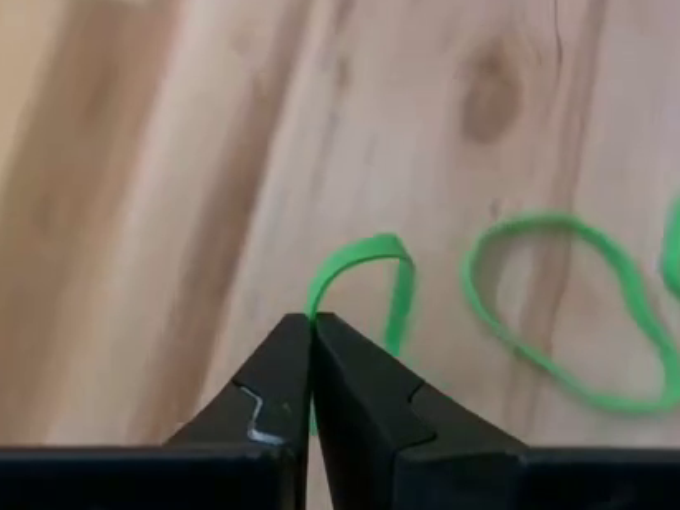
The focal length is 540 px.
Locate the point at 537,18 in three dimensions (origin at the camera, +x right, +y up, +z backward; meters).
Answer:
(0.065, 0.079, -0.186)

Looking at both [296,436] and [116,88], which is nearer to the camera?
[296,436]

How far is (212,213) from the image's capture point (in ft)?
0.568

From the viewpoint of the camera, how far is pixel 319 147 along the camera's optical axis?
0.582 ft

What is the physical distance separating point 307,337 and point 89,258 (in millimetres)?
110

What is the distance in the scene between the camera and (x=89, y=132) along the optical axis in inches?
6.89

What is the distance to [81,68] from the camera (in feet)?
0.585

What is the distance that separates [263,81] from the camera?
0.590 ft

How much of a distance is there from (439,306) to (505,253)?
0.027 m

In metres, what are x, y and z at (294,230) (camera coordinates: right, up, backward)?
(-0.015, 0.008, -0.173)

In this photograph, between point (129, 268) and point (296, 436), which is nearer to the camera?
point (296, 436)

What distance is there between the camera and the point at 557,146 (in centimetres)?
18.0

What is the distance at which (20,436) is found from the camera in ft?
0.526

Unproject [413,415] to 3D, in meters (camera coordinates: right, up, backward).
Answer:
(0.009, -0.020, -0.068)

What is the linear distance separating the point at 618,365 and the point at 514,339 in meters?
0.031

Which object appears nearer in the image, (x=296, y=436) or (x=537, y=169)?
(x=296, y=436)

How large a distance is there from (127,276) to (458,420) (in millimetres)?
133

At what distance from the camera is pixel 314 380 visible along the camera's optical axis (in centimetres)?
9.0

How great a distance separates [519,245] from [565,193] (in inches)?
0.88

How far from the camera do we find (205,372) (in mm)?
166

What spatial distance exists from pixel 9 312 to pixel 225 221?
7.9 cm
